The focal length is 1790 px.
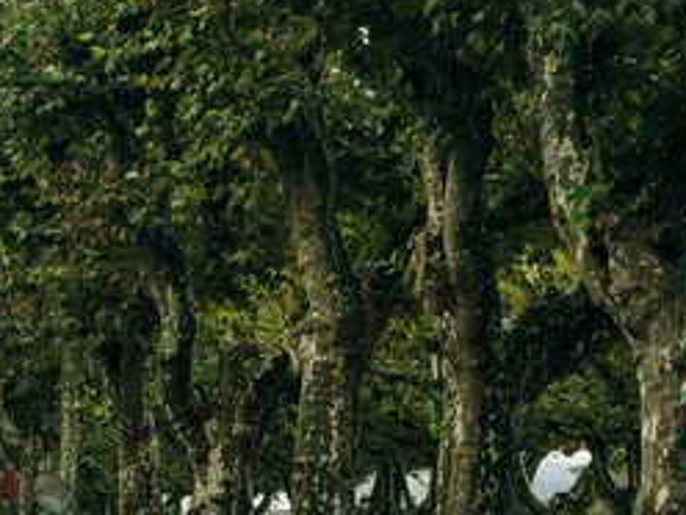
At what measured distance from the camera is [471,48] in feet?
46.5

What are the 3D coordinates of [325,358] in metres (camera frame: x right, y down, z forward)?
(-0.19, 1.07, 18.97)

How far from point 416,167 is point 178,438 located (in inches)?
225

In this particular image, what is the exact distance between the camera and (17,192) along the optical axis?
84.4ft

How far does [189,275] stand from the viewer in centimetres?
2336

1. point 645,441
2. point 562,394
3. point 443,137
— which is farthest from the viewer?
point 562,394

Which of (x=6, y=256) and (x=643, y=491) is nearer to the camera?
(x=643, y=491)

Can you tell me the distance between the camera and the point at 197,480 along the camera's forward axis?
22.5m

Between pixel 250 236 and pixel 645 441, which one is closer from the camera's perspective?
pixel 645 441

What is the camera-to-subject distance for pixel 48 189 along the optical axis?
2383cm

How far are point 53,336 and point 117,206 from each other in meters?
6.81

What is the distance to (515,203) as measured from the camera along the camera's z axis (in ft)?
55.8

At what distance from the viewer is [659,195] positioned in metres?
11.9

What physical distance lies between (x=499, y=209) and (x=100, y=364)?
39.5 ft

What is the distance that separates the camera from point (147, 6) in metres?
19.1

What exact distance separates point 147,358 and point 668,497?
16678 mm

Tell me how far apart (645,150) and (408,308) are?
9.79 m

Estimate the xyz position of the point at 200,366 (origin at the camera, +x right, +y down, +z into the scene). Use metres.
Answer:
(-2.81, 2.16, 35.29)

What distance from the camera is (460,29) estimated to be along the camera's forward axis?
1437cm

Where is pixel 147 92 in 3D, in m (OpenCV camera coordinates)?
(-2.37, -2.00, 21.77)

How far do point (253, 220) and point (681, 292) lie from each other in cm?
1185

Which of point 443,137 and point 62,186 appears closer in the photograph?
point 443,137

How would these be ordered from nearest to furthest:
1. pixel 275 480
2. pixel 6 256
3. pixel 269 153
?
1. pixel 269 153
2. pixel 6 256
3. pixel 275 480
